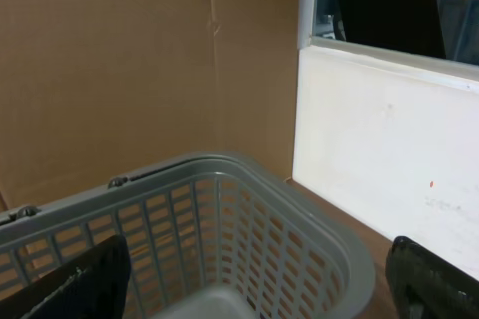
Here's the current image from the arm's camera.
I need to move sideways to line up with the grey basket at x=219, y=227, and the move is 5.6 cm to the left.
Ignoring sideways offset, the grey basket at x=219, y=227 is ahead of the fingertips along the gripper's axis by 31.4 cm.
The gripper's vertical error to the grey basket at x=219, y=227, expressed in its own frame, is 26.6 cm down.
